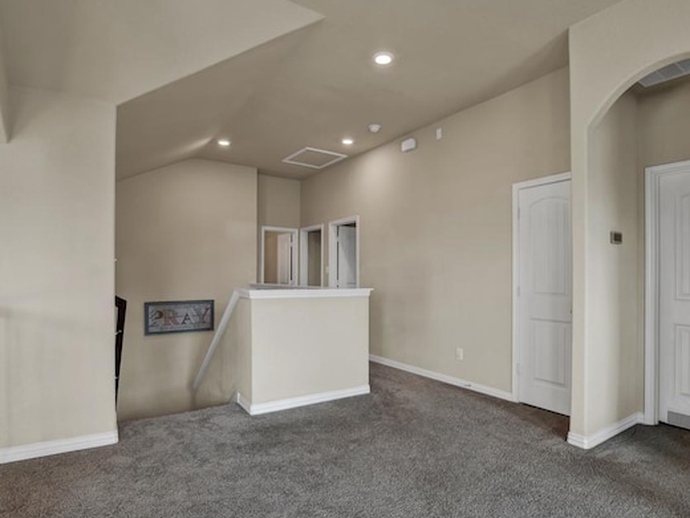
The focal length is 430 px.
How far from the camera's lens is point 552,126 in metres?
3.63

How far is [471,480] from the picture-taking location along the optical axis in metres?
2.42

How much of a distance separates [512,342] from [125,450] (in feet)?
10.6

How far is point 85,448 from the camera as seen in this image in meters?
2.87

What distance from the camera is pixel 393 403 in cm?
383

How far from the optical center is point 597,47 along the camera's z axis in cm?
280

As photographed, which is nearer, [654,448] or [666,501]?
[666,501]

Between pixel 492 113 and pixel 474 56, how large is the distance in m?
0.90

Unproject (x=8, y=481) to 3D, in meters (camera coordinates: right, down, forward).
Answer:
(-1.91, 1.26, 2.43)

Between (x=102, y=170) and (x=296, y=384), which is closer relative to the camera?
(x=102, y=170)

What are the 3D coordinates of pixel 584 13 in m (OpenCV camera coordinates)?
(1.57, -1.60, 2.81)

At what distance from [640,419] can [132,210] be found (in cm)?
626

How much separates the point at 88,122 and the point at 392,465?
119 inches

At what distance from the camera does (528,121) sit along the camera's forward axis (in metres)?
3.82

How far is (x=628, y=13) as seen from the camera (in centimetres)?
265

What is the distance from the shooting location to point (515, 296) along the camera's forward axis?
3.91m

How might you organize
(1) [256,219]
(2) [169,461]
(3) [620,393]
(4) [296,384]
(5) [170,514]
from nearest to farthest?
(5) [170,514] < (2) [169,461] < (3) [620,393] < (4) [296,384] < (1) [256,219]

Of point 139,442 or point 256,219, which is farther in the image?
point 256,219

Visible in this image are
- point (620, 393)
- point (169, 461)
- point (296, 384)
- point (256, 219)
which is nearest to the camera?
point (169, 461)

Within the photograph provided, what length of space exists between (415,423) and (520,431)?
0.78m

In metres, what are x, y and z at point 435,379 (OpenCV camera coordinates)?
(1.00, 1.32, 4.66)

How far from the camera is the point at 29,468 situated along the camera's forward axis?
2.59 metres

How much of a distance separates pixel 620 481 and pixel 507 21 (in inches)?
116
